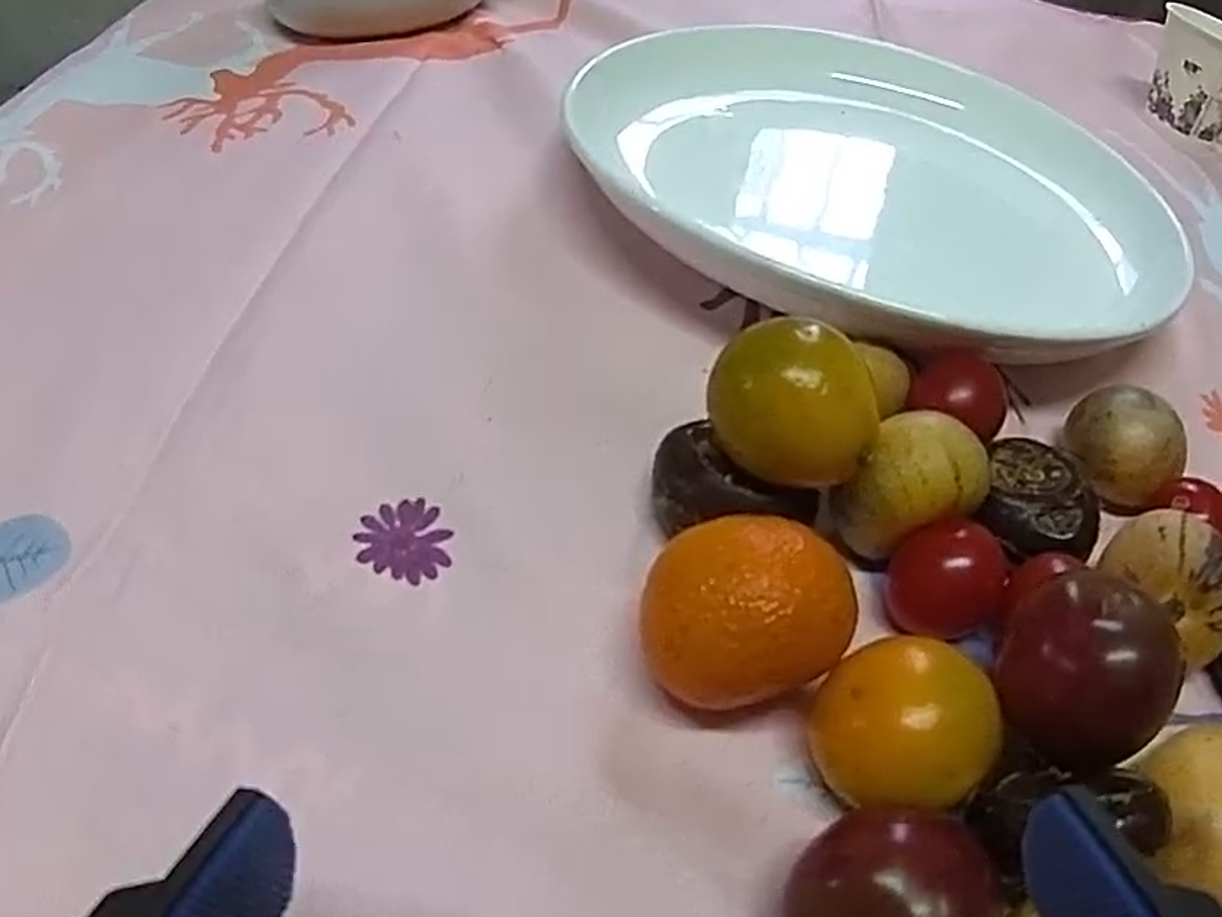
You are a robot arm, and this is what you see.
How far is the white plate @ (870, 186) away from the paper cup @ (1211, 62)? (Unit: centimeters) Around 29.3 centimeters, point to point.
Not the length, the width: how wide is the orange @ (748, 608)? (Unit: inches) That'd be about 1.7 inches.
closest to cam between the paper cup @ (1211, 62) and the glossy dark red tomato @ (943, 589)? The glossy dark red tomato, I think.
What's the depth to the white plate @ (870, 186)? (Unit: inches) Depth: 13.5 inches.
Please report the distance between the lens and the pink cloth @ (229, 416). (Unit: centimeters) Roughly 23.2 centimeters from the viewpoint.
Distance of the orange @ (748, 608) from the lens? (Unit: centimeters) Roughly 17.1 centimeters.
